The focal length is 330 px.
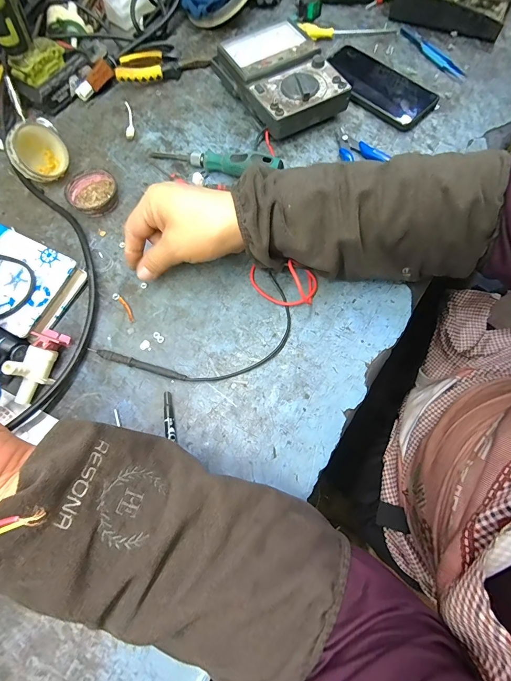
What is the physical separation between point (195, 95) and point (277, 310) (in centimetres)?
36.3

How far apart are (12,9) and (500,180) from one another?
1.883 feet

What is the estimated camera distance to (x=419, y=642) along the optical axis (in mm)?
197

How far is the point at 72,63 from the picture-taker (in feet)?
1.50

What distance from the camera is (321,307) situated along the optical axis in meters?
0.35

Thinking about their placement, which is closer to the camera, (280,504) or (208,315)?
(280,504)

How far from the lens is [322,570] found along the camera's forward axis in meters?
0.21

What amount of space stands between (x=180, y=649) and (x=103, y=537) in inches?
3.41

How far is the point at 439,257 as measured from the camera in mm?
303

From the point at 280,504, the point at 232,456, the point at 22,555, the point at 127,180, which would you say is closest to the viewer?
the point at 22,555

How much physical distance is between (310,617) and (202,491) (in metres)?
0.10

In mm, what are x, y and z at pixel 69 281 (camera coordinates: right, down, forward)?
(-205, -65, 361)

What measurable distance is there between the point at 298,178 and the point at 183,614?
1.103 feet

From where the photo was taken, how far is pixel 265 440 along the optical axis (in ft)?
1.02

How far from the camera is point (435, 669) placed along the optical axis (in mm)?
186

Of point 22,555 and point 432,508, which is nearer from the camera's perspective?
point 22,555

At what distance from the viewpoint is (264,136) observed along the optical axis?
43.0 cm

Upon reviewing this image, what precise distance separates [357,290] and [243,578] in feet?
0.92

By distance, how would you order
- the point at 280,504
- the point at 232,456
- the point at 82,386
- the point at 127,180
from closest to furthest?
the point at 280,504 < the point at 232,456 < the point at 82,386 < the point at 127,180

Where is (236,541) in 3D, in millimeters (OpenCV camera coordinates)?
(-12, 131, 214)

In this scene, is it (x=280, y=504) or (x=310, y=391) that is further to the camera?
(x=310, y=391)

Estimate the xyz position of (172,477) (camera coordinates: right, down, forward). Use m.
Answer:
(-0.056, 0.092, 0.220)

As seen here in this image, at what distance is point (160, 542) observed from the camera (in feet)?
0.63
